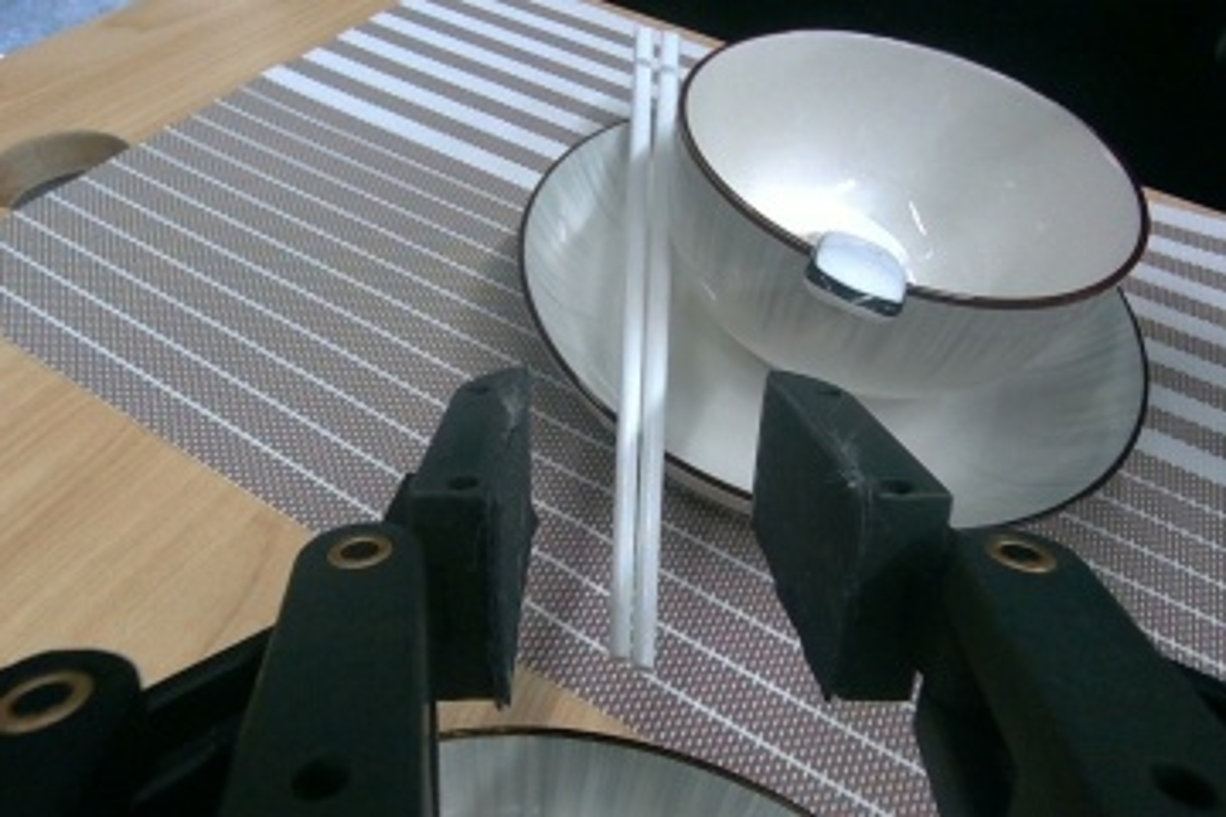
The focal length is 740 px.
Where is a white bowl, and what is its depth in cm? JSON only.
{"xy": [856, 134], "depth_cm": 22.2}
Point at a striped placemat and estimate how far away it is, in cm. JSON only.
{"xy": [260, 280], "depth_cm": 23.8}
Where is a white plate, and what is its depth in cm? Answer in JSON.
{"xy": [1023, 440], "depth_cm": 20.5}
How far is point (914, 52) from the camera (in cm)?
21.5
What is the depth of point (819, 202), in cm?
22.6
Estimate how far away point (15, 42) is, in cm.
146.5
